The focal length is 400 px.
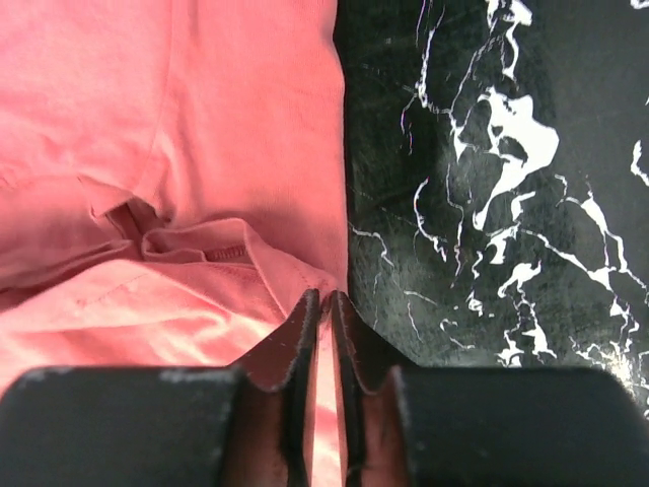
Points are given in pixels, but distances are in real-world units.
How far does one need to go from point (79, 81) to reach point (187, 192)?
0.064 m

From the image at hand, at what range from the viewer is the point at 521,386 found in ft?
0.109

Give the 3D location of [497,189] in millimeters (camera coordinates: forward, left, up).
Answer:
(170, -73, 25)

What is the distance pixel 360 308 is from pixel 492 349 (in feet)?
0.374

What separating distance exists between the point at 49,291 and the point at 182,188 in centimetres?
8.5

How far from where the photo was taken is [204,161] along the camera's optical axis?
166 mm

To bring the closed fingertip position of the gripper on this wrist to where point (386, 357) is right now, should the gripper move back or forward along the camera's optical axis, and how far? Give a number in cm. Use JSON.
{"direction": "back", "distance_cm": 6.3}

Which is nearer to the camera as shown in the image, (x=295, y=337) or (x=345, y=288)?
(x=295, y=337)

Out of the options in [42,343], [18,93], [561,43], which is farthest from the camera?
[42,343]

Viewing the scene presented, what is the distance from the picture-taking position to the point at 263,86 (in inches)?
6.08

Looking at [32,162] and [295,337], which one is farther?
[32,162]

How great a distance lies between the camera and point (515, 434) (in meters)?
0.031

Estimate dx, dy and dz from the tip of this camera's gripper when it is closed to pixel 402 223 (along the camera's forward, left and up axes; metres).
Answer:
(0.033, -0.035, 0.030)

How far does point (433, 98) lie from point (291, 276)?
9.3 centimetres

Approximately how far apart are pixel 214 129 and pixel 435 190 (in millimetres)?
97

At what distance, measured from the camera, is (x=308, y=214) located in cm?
17.2

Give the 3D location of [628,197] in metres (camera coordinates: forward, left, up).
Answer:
(0.164, -0.125, 0.021)

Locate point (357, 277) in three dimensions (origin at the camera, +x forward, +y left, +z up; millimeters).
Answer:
(197, -14, -15)

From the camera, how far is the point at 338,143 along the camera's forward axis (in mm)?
162

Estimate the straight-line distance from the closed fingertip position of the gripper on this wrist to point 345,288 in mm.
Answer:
34

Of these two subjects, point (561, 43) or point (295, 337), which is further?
point (561, 43)

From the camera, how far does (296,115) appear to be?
0.158 metres

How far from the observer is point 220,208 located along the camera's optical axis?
173mm

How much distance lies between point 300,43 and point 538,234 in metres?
0.129

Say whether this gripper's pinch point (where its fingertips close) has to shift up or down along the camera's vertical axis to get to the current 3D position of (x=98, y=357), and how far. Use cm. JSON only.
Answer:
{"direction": "down", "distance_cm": 3.7}

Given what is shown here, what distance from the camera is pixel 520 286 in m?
0.187

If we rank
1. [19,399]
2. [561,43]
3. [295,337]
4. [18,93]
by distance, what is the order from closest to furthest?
[19,399], [295,337], [561,43], [18,93]
